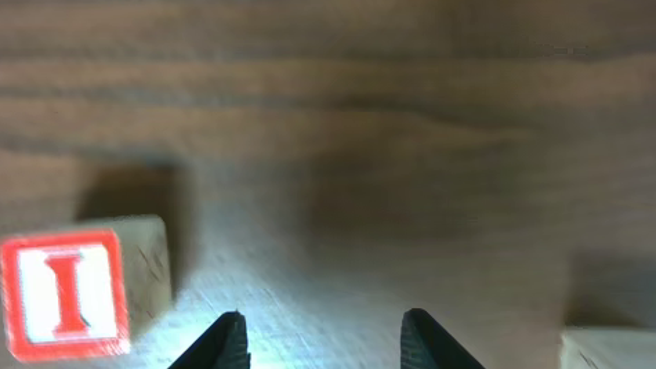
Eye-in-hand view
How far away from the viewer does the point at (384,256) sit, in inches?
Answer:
5.3 in
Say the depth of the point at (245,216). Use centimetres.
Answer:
13.6 cm
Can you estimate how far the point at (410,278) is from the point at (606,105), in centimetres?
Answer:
7.8 cm
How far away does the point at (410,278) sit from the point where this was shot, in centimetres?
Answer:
13.6 cm
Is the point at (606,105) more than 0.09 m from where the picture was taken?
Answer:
yes
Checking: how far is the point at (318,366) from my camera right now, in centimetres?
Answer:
13.6 cm
